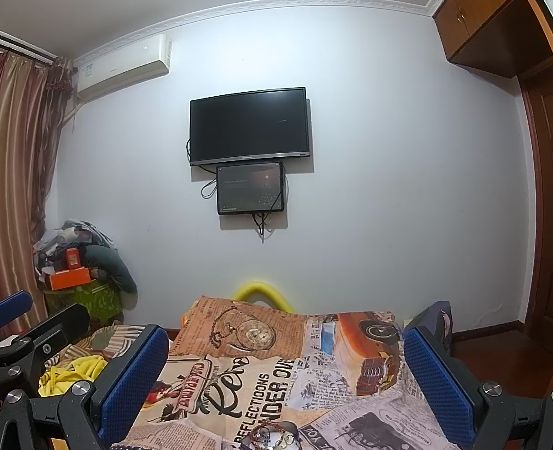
(1) How far does the newspaper-print bedspread near (365, 431) lie from the point of view of this shot?
Solution: roughly 1.2 feet
(2) Could you estimate how far the spot at (164, 418) is from the camera?
Solution: roughly 1.4 feet
(3) what is distance between the spot at (327, 102) and the newspaper-print bedspread near (365, 431)
Solution: roughly 5.5 feet
